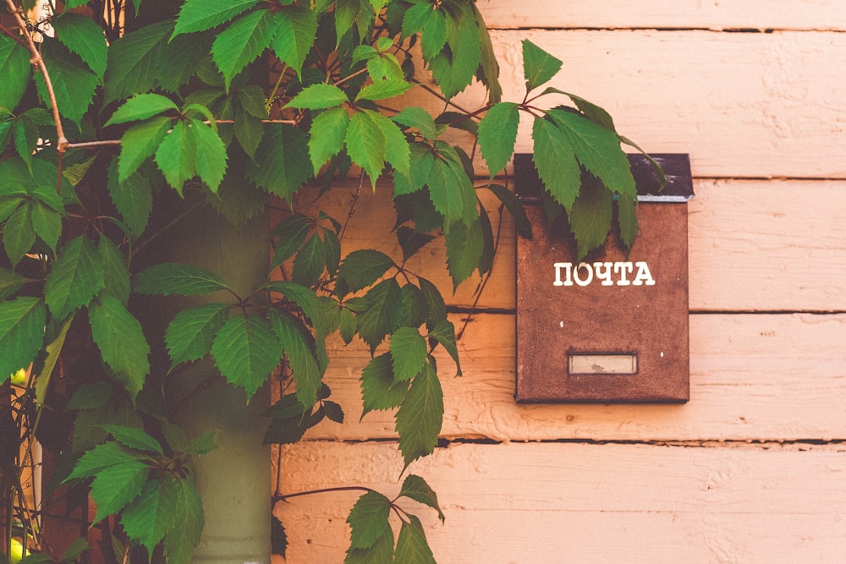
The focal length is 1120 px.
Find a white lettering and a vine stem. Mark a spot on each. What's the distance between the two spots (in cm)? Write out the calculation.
White lettering: pixel (602, 273), depth ≈ 173.9 cm
Vine stem: pixel (321, 491), depth ≈ 176.0 cm
Difference in the image plane ≈ 55.8 cm
Depth difference = 176.0 − 173.9 = 2.1 cm
Distance = √(difference in the image plane² + depth difference²) = √(55.8² + 2.1²) = 55.8 cm
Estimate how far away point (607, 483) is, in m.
1.785
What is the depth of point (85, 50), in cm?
145.7
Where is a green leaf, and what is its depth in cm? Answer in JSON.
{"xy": [120, 342], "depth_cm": 142.3}
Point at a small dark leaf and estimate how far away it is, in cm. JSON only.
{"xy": [369, 519], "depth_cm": 160.1}
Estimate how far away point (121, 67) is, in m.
1.488
